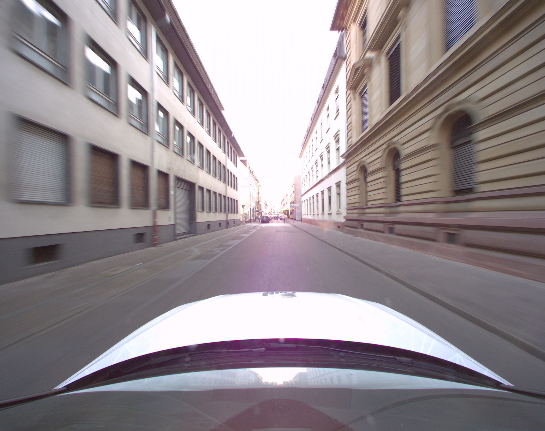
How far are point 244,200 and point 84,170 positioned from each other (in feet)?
129

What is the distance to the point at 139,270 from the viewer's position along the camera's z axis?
20.2 feet

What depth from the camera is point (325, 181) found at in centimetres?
2286

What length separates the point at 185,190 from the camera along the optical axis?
14654 millimetres

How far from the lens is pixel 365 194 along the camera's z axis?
13414 mm

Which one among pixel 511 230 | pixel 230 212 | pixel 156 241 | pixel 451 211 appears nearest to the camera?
pixel 511 230

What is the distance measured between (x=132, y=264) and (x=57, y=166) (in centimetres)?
344

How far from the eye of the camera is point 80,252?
625 centimetres

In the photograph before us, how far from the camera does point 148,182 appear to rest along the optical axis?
969 cm

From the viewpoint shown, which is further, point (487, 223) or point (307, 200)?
point (307, 200)

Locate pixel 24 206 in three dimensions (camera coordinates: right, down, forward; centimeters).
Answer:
(-604, -19, 489)

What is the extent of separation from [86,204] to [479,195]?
447 inches

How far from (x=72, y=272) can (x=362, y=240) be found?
1157cm

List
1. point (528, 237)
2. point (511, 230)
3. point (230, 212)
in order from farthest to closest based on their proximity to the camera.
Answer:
point (230, 212), point (511, 230), point (528, 237)

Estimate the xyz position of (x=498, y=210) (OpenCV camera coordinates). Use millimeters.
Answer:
(5385, -87, 4933)

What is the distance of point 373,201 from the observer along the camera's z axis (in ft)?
37.5

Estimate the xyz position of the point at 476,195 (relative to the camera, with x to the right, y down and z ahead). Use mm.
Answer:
(5304, -502, 5411)

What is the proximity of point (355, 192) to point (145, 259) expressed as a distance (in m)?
12.2

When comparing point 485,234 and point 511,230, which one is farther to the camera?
point 485,234

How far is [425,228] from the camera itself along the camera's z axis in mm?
7177

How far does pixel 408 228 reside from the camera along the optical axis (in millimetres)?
8106

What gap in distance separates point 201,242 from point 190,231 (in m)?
3.23
